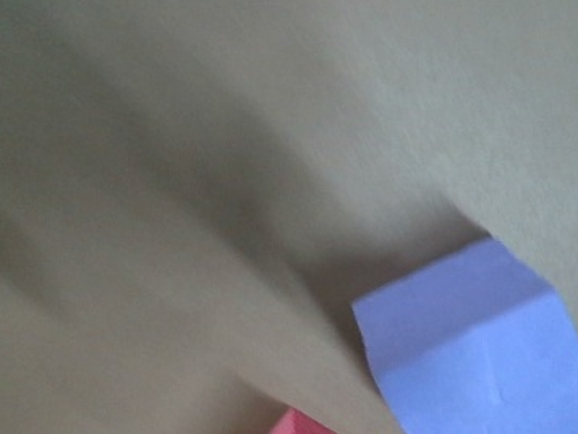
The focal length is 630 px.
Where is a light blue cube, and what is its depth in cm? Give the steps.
Location: (478, 361)
Edge pixels: (394, 413), (574, 327)
Size in the image = √((574 − 394)² + (413 − 327)²) = 199 px
Real size ≈ 5.9 cm
Depth = focal length × real size / size in the image = 630 × 5.9 / 199 = 18.7 cm
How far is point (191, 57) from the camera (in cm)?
21.3
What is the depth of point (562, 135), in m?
0.224
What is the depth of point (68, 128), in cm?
21.9
